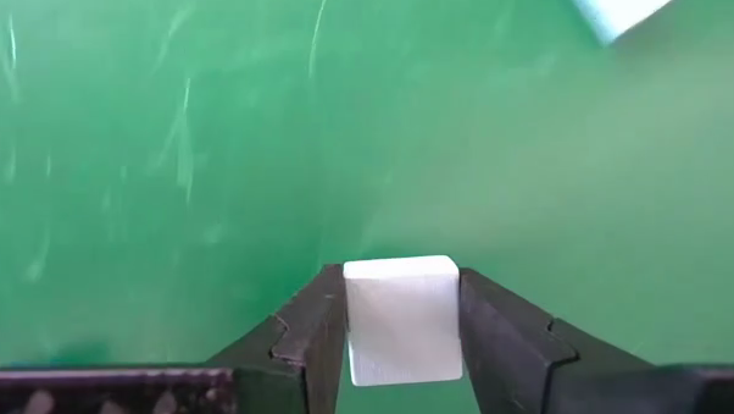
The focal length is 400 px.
- distance from camera to point x=596, y=112 (centimeters): 15.5
- point x=310, y=98 z-depth (centimeters): 14.3
- viewer distance to point x=638, y=326 (centimeters): 15.2
- depth at point x=660, y=93 (centimeters): 15.8
- sensor-to-point x=444, y=302 distance (centimeters): 10.0
- depth of point x=77, y=95 (centimeters): 13.4
- Distance (point x=660, y=93, point x=77, y=95) (centimeters): 21.8
